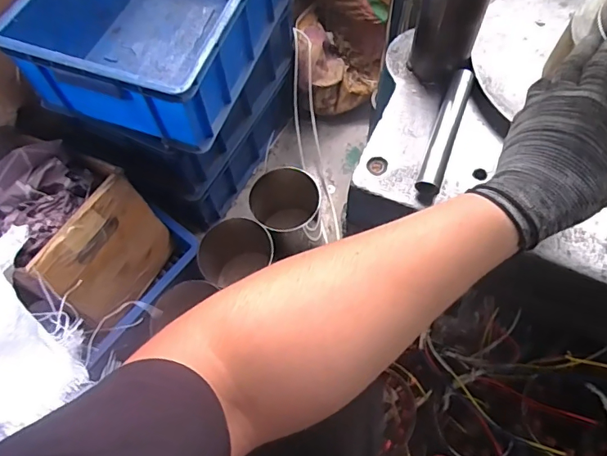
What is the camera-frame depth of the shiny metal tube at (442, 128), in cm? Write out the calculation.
Edge pixels: (465, 67), (422, 204)
Physical size across the view ~ 14.7 cm
Size in the image = sqrt((465 - 422)**2 + (204 - 67)**2) = 144 px
Focal length ~ 470 px
Depth = focal length * physical size / size in the image = 470 * 14.7 / 144 = 48.0 cm
